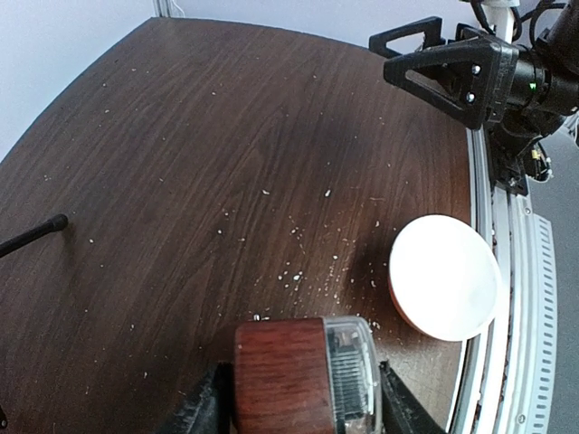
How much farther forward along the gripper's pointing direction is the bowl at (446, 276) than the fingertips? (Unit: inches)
6.7 inches.
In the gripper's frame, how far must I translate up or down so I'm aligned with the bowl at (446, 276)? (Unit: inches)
3.0 inches down.
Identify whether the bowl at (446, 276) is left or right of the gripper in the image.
Right.
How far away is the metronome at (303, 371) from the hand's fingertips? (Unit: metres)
0.028 metres.
